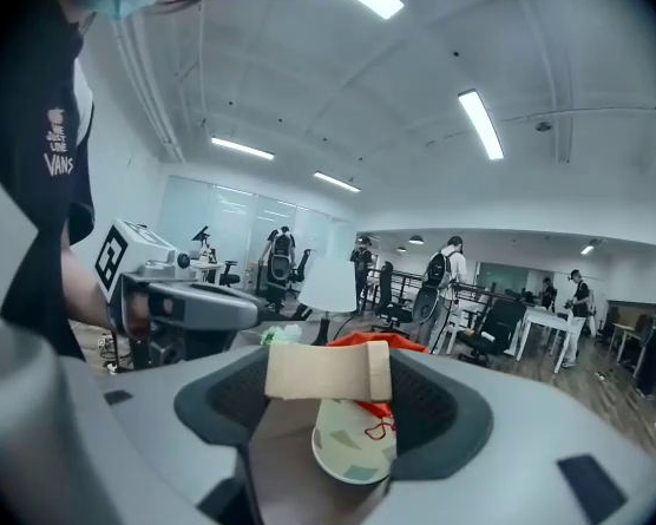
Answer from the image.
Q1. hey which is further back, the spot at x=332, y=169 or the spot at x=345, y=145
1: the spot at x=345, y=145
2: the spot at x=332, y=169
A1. 2: the spot at x=332, y=169

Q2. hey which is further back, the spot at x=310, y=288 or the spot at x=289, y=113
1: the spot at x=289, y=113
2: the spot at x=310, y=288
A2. 1: the spot at x=289, y=113

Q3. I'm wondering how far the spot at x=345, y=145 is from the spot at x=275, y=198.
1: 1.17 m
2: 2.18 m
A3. 2: 2.18 m

